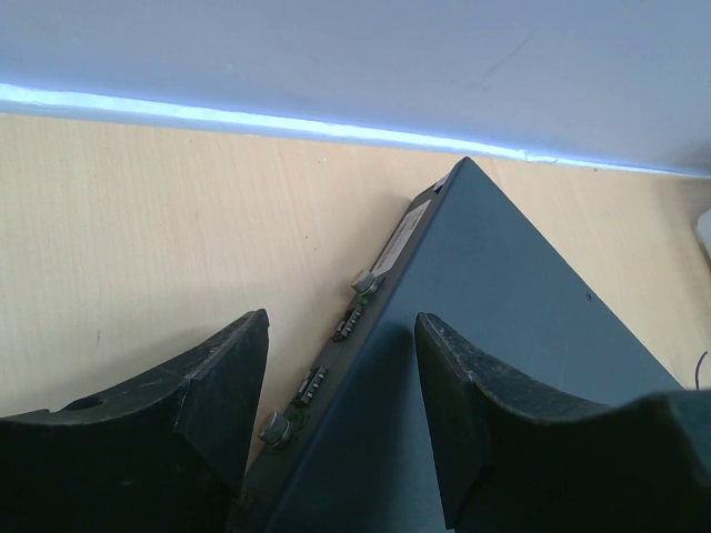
Operator: How far back from point (280, 484) is point (32, 241) along the optical axis? Give it in centimeters. Number only.
Robot: 2.2
Operator: Is the camera closer to point (131, 274) than to point (433, 348)? Reply YES or NO.
Robot: NO
Operator: At what distance from the camera does point (448, 411) appear? Give it in centimeters. Number only.
Robot: 9.9
Operator: I'd like the distance from the camera to point (649, 218). Give it in centimeters. Number only.
Robot: 41.0
Operator: Straight-line distance, point (448, 411) to point (131, 274)? Give it in centimeters. Number only.
Robot: 11.6
Operator: Give me the depth of point (169, 179). Give it in centimeters. Number only.
Robot: 16.7
Operator: Could you tell me how far apart point (649, 218) and point (433, 348) really are? Give it in centimeters. Number only.
Robot: 39.7
